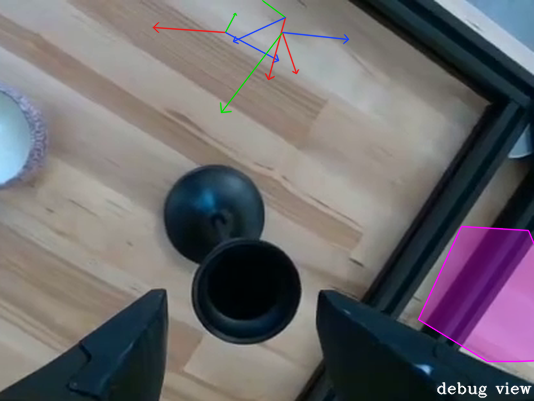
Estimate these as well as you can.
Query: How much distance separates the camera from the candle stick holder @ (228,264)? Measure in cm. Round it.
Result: 13
